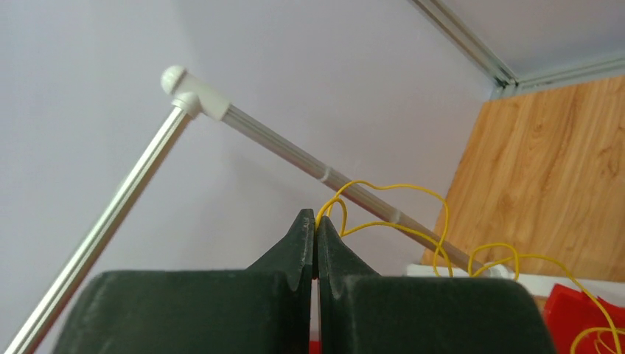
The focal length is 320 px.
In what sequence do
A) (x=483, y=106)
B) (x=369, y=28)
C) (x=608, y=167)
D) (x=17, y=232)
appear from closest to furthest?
(x=17, y=232) < (x=608, y=167) < (x=369, y=28) < (x=483, y=106)

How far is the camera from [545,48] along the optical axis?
62.0cm

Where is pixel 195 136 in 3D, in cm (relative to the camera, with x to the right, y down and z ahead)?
(-18.9, -6.7, 48.9)

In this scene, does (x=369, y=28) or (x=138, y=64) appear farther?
(x=369, y=28)

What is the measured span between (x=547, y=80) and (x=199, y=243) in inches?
28.92

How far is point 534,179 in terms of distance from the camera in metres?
0.55

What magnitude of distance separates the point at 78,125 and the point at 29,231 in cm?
15.3

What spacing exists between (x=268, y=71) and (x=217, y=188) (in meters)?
0.21

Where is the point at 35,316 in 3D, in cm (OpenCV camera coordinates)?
(-22.3, 10.7, 24.8)

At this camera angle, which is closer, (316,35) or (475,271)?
(475,271)

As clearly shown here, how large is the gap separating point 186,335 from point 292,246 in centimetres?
7.0

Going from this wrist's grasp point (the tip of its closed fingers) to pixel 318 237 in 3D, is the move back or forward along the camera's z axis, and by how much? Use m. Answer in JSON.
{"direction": "back", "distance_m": 0.037}

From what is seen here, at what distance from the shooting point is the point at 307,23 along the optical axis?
21.66 inches

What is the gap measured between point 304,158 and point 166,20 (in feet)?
1.05

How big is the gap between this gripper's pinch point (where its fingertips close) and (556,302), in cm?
38.7

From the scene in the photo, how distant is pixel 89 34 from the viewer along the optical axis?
42.8 centimetres

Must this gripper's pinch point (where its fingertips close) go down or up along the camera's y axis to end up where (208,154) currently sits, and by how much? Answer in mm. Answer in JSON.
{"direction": "up", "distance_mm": 59}

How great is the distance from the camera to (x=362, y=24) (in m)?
0.59

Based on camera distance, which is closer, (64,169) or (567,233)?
(64,169)

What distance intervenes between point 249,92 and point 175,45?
12.6 cm

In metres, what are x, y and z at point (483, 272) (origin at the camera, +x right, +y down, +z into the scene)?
(0.257, 0.144, 0.492)

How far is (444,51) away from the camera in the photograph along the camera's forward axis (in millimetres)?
677

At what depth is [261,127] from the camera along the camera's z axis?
327 mm

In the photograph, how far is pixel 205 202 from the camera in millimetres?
500

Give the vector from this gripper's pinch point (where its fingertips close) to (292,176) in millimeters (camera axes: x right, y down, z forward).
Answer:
(-44, -25, 406)

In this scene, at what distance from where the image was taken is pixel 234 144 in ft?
1.68

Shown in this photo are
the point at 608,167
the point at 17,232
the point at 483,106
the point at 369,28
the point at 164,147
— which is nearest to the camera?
the point at 164,147
